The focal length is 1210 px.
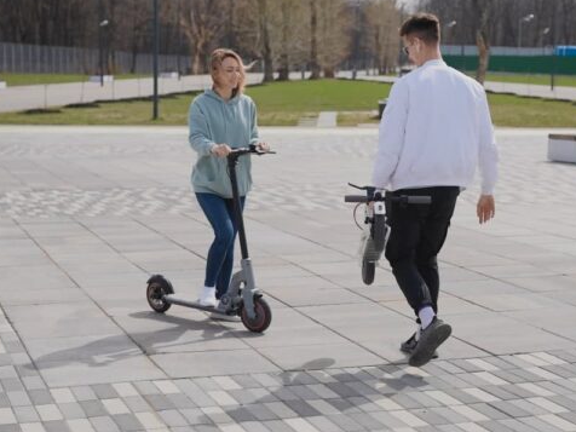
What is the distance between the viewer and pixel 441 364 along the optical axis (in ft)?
21.0

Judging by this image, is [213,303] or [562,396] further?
[213,303]

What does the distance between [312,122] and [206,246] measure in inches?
991

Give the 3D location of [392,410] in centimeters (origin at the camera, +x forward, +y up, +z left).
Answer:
(552, -89, -48)

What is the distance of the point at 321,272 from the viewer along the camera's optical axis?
30.5 ft

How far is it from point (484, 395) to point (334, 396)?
28.6 inches

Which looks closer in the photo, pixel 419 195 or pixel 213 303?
pixel 419 195

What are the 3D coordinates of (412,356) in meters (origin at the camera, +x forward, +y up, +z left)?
(6.30, -0.73, -0.65)

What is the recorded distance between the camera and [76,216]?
503 inches

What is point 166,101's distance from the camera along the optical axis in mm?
51861

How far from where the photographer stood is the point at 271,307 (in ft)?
26.0

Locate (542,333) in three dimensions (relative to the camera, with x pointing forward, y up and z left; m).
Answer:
(7.16, -0.70, -1.52)

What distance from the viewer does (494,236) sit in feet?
37.3

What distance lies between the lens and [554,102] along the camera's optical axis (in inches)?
2058

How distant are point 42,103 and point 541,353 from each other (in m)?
43.9

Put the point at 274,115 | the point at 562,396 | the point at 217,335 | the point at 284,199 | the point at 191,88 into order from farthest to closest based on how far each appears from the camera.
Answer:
the point at 191,88 > the point at 274,115 > the point at 284,199 > the point at 217,335 > the point at 562,396

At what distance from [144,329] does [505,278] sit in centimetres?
307

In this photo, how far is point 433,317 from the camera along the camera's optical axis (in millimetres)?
6323

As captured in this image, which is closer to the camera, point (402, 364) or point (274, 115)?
point (402, 364)

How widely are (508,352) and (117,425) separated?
7.93 feet

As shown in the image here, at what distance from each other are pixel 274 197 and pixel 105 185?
260 cm

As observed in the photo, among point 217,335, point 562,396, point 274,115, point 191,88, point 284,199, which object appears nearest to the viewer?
point 562,396

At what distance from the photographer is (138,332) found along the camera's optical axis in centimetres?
719
